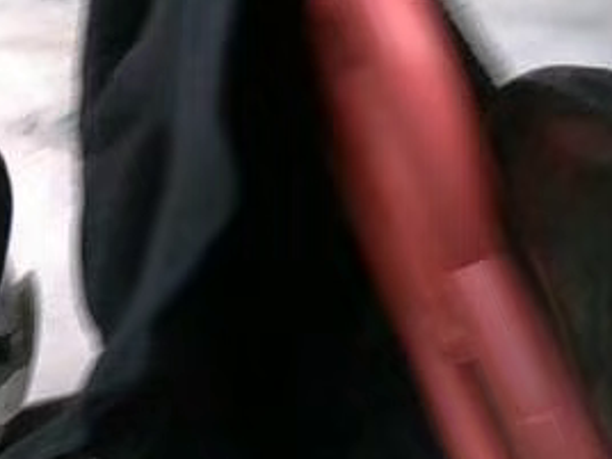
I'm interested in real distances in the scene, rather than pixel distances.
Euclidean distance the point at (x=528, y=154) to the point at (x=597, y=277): 0.015 m
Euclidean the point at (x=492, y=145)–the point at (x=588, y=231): 0.020 m
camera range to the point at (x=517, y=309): 0.098 m
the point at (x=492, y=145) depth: 0.099 m
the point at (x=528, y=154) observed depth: 0.091 m
